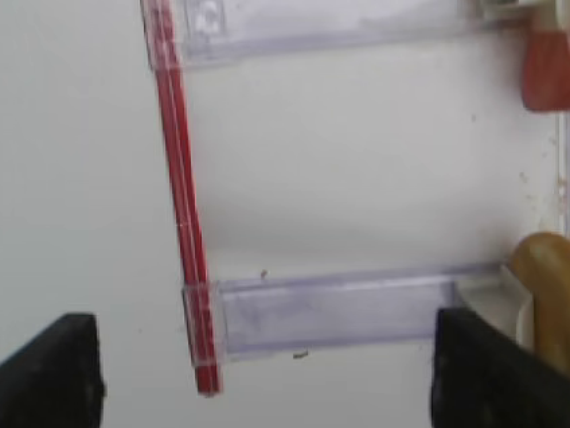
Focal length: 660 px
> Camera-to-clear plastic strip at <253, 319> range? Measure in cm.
~30.2 cm.
